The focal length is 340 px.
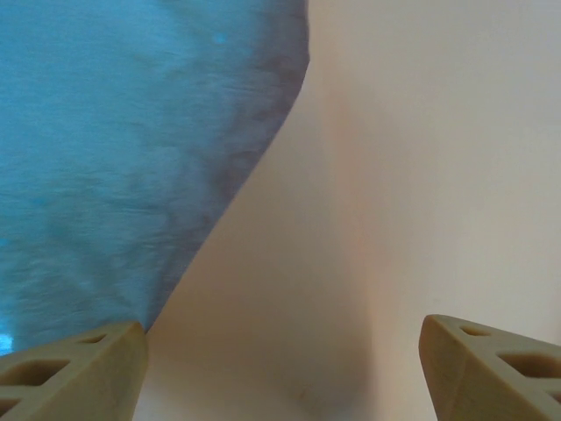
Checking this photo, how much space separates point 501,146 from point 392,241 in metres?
0.067

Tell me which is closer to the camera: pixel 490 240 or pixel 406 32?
pixel 406 32

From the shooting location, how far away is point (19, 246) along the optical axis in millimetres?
84

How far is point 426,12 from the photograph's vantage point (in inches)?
4.88

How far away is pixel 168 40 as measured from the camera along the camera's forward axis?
93mm

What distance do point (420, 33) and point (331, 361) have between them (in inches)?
4.80

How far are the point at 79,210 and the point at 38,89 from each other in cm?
3.1

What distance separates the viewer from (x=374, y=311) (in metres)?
0.124

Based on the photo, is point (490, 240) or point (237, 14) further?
point (490, 240)

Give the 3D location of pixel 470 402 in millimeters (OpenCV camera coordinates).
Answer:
(41, 41, 71)

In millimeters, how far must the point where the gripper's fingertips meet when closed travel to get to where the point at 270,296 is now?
17

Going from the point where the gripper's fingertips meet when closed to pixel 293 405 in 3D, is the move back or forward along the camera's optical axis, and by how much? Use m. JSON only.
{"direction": "forward", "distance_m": 0.021}

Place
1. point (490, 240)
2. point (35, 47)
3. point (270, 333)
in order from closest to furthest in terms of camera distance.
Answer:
1. point (35, 47)
2. point (270, 333)
3. point (490, 240)

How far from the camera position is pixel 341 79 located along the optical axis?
0.113 metres

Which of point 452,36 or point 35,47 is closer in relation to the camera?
point 35,47

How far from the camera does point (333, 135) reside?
114 millimetres

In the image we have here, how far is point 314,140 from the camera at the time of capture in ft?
0.365

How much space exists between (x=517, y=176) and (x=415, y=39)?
0.076m

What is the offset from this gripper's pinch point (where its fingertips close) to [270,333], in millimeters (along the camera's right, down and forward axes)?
(-3, 6, 16)

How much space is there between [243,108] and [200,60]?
18mm

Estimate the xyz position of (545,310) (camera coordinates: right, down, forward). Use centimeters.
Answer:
(12.8, 4.8, 16.1)

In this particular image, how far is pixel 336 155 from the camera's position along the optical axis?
0.375 ft

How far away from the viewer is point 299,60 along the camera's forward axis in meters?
0.107

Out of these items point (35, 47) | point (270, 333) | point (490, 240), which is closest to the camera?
point (35, 47)

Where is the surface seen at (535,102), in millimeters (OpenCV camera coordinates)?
(113, -46, 148)

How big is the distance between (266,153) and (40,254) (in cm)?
6.7

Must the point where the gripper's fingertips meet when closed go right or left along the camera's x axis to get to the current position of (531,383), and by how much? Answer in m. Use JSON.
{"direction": "right", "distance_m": 0.043}
